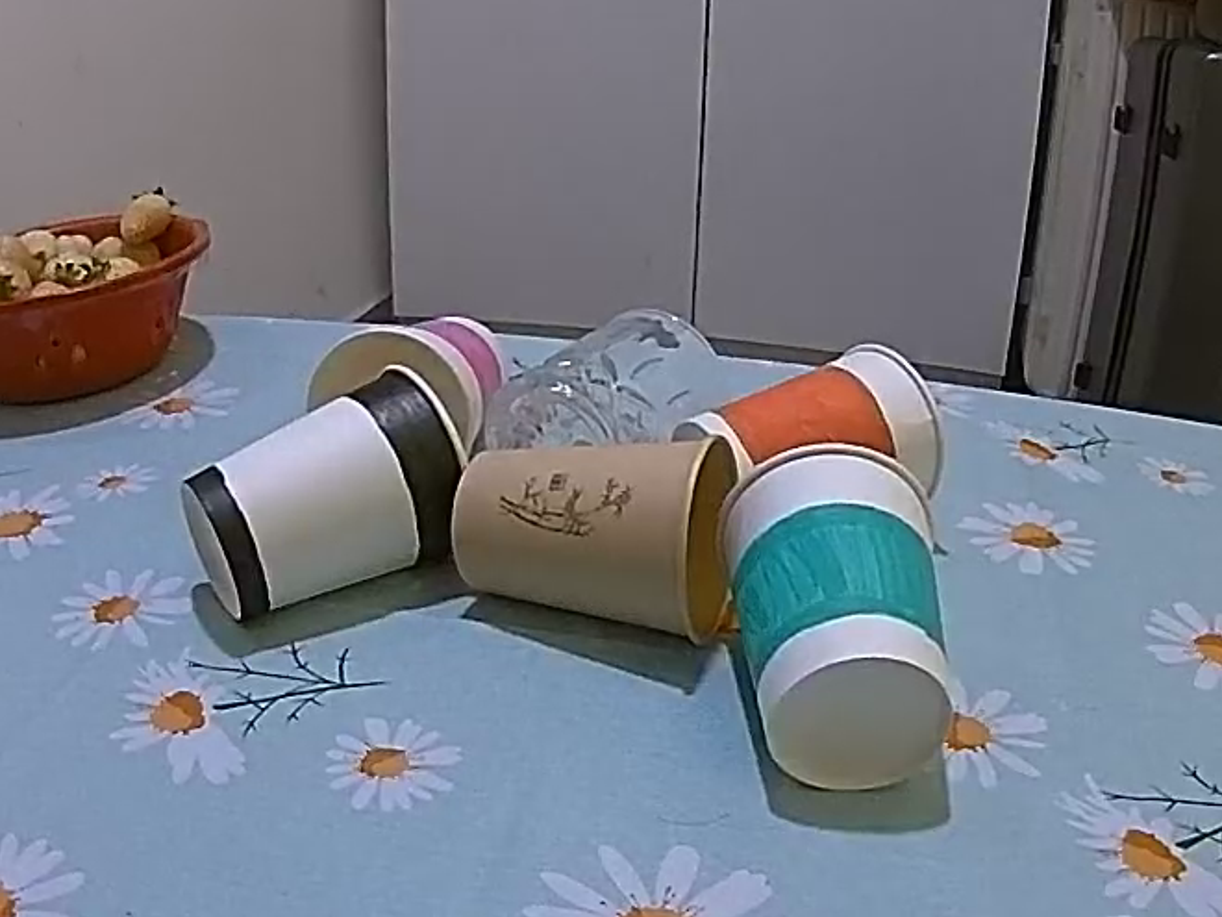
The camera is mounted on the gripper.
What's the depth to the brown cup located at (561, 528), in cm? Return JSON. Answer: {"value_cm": 37.1}
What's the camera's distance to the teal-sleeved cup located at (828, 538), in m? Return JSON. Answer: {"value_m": 0.330}
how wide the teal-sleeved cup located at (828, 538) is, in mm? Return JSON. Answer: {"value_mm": 58}
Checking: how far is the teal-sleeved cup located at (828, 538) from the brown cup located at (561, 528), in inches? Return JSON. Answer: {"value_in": 3.5}
